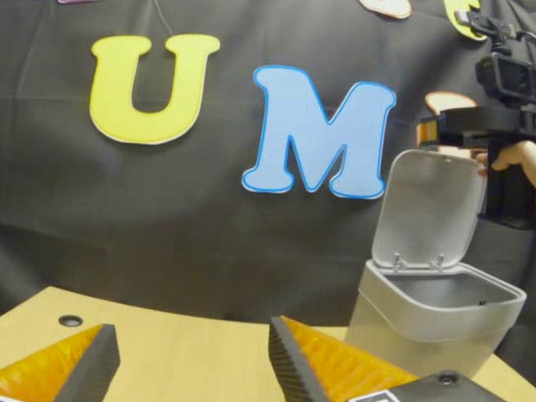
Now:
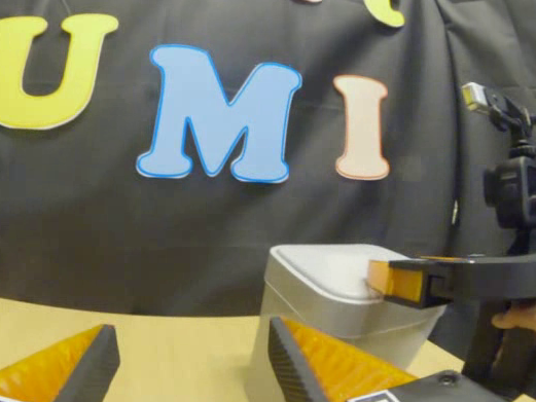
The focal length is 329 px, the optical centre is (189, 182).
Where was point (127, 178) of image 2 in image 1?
[233, 191]
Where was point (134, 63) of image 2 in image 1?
[237, 82]
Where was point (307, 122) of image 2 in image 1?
[401, 140]
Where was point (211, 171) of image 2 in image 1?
[311, 187]
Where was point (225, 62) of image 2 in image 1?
[324, 81]
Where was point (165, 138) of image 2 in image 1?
[269, 154]
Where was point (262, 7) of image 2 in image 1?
[354, 26]
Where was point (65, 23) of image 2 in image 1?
[168, 43]
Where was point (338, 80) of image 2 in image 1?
[430, 97]
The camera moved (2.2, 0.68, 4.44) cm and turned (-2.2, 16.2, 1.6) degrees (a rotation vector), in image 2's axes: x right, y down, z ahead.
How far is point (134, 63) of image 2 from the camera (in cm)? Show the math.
In image 1: (237, 82)
Lens distortion: too large to triangulate
Depth ≈ 68.5 cm
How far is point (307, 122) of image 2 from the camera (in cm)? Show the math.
In image 1: (401, 140)
Lens distortion: too large to triangulate
Depth ≈ 75.9 cm
